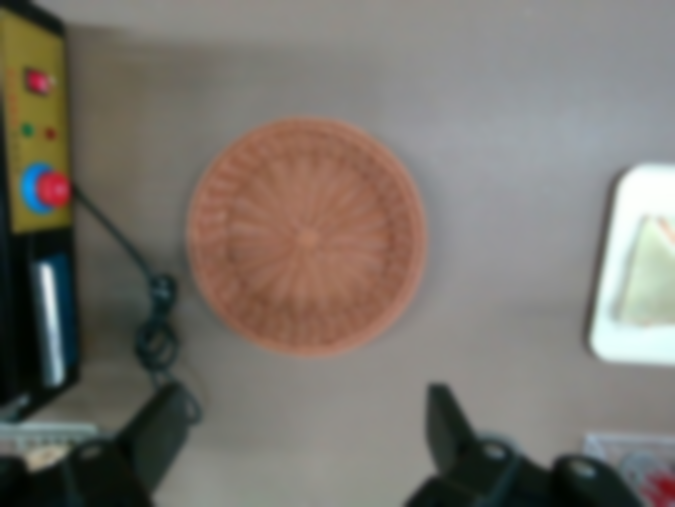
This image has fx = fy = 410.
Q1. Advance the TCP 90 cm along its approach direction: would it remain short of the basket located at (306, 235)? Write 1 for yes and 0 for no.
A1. 0

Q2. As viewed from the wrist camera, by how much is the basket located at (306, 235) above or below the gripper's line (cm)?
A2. Go 2.1 cm up.

